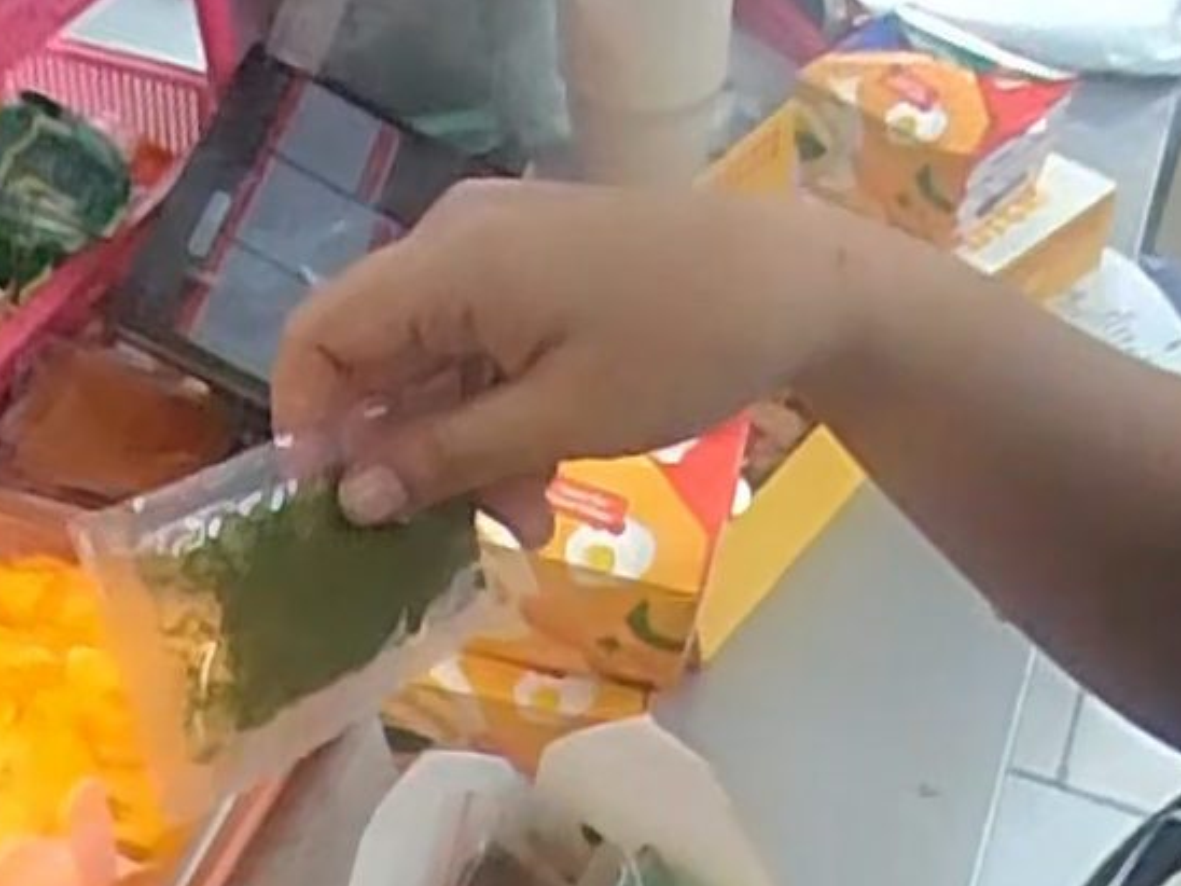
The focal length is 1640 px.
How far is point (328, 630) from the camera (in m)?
0.352
